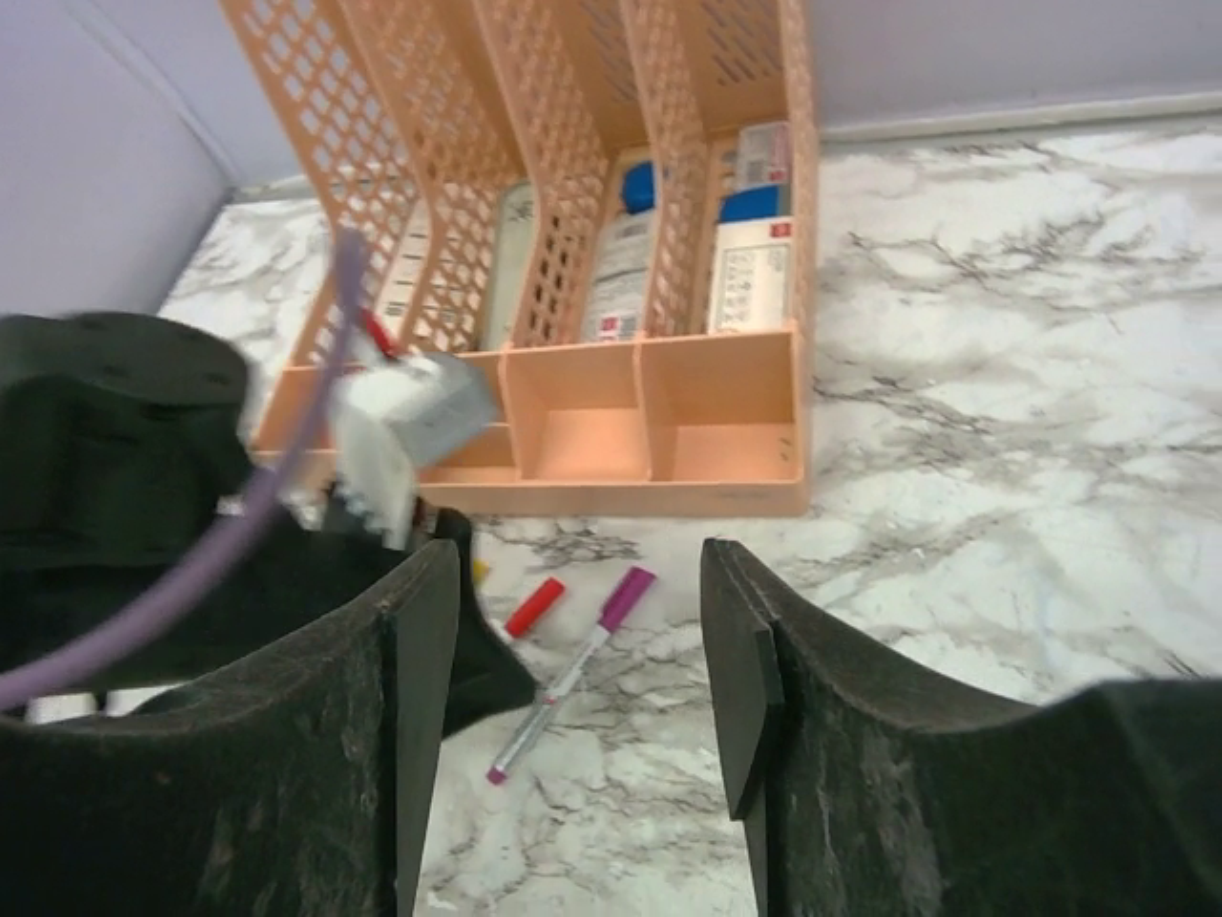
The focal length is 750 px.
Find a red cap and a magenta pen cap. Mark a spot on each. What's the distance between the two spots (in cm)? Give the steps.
Red cap: pixel (531, 610), depth ≈ 43.4 cm
Magenta pen cap: pixel (617, 606), depth ≈ 42.4 cm
Offset across the image ≈ 5.0 cm
Depth offset = 43.4 - 42.4 = 1.0 cm
Total distance = sqrt(offset across the image^2 + depth offset^2) = sqrt(5.0^2 + 1.0^2) = 5.1 cm
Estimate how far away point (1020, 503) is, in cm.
38.7
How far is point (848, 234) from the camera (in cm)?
50.8
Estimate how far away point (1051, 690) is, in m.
0.342
